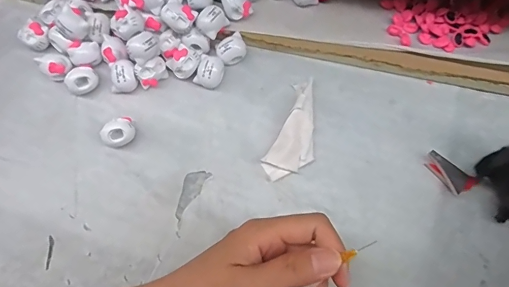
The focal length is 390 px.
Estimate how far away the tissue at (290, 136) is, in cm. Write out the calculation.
Edge pixels: (312, 79), (270, 180)
Physical size ≈ 8.6 cm
Size in the image = √((312 - 270)² + (180 - 79)²) = 109 px
Depth = focal length · physical size / size in the image = 390 · 8.6 / 109 = 30.8 cm
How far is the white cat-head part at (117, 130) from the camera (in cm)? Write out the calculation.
Edge pixels: (99, 132), (135, 132)
Physical size ≈ 2.8 cm
Size in the image = 135 - 99 = 36 px
Depth = focal length · physical size / size in the image = 390 · 2.8 / 36 = 30.3 cm
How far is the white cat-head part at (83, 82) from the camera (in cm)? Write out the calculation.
Edge pixels: (63, 80), (99, 80)
Physical size ≈ 2.9 cm
Size in the image = 99 - 63 = 36 px
Depth = focal length · physical size / size in the image = 390 · 2.9 / 36 = 31.4 cm
